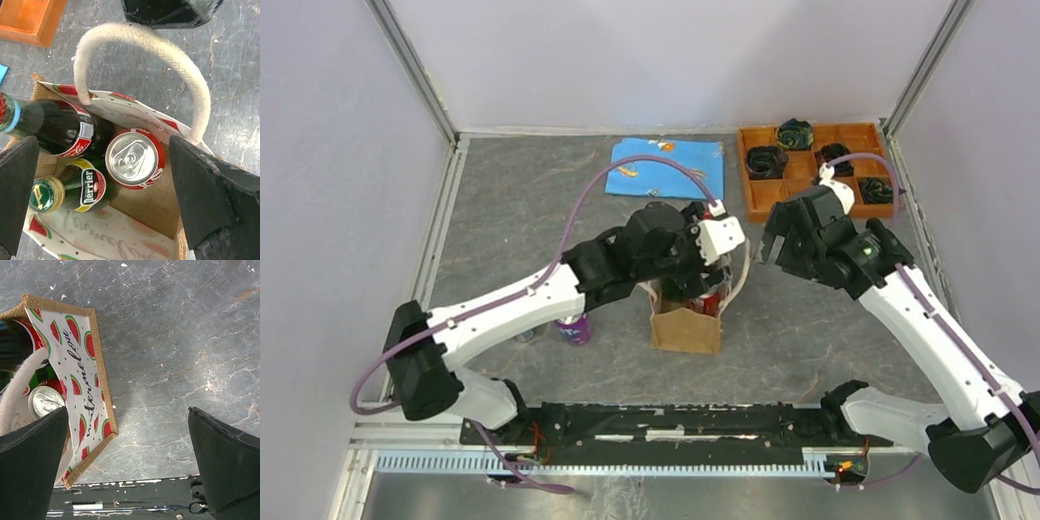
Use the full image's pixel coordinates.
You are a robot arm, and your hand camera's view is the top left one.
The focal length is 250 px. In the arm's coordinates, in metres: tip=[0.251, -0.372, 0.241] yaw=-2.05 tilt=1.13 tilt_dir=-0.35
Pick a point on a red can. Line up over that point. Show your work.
Red can: at (133, 158)
Where the gripper would land: (131, 151)
Gap right in the picture ~ 0.001 m
Gap up in the picture ~ -0.007 m
Picture right, in the arm's axes = (cos(yaw), sin(yaw)) = (cos(-2.05), sin(-2.05)) = (-0.461, -0.887)
Picture up, in the arm's axes = (-sin(yaw), cos(yaw)) = (0.887, -0.461)
Move = gap right * picture right + gap up * picture up = 0.001 * (-0.461, -0.887) + (-0.007) * (0.887, -0.461) = (-0.007, 0.002) m
Goal = tip + move = (0.251, -0.372) + (-0.007, 0.002) = (0.244, -0.370) m
Length of the move = sqrt((-0.007)**2 + 0.002**2) = 0.007 m
Lined up before the move (within 0.02 m)? 0.007 < 0.02, so yes
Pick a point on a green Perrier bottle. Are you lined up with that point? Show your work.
Green Perrier bottle: at (71, 188)
Where the gripper would land: (131, 151)
Gap right in the picture ~ -0.051 m
Gap up in the picture ~ -0.034 m
Picture right, in the arm's axes = (cos(yaw), sin(yaw)) = (cos(-2.05), sin(-2.05)) = (-0.461, -0.887)
Picture up, in the arm's axes = (-sin(yaw), cos(yaw)) = (0.887, -0.461)
Move = gap right * picture right + gap up * picture up = -0.051 * (-0.461, -0.887) + (-0.034) * (0.887, -0.461) = (-0.007, 0.061) m
Goal = tip + move = (0.251, -0.372) + (-0.007, 0.061) = (0.244, -0.311) m
Length of the move = sqrt((-0.007)**2 + 0.061**2) = 0.061 m
Lined up (within 0.02 m)? 0.061 >= 0.02, so no
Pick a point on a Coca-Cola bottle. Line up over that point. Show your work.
Coca-Cola bottle: at (52, 124)
Where the gripper would land: (131, 151)
Gap right in the picture ~ -0.054 m
Gap up in the picture ~ 0.018 m
Picture right, in the arm's axes = (cos(yaw), sin(yaw)) = (cos(-2.05), sin(-2.05)) = (-0.461, -0.887)
Picture up, in the arm's axes = (-sin(yaw), cos(yaw)) = (0.887, -0.461)
Move = gap right * picture right + gap up * picture up = -0.054 * (-0.461, -0.887) + 0.018 * (0.887, -0.461) = (0.041, 0.040) m
Goal = tip + move = (0.251, -0.372) + (0.041, 0.040) = (0.292, -0.332) m
Length of the move = sqrt(0.041**2 + 0.040**2) = 0.057 m
Lined up before the move (within 0.02 m)? 0.057 >= 0.02, so no
